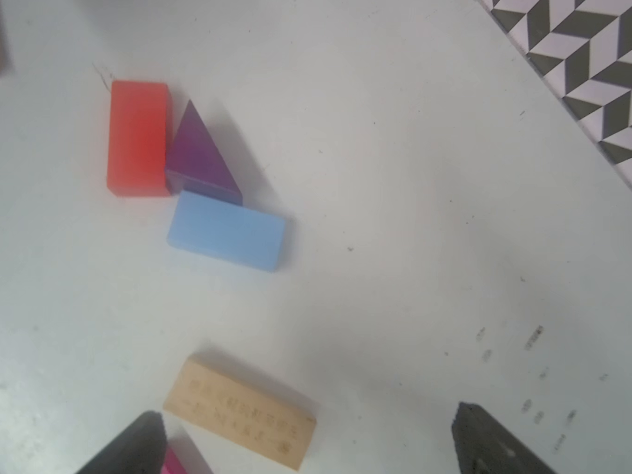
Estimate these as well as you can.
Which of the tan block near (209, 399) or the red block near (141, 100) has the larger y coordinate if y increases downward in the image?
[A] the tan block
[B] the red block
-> A
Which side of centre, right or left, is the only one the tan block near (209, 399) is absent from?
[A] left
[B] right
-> B
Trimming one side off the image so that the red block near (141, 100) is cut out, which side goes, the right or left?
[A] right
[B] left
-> B
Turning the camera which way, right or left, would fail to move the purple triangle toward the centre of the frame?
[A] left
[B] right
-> B
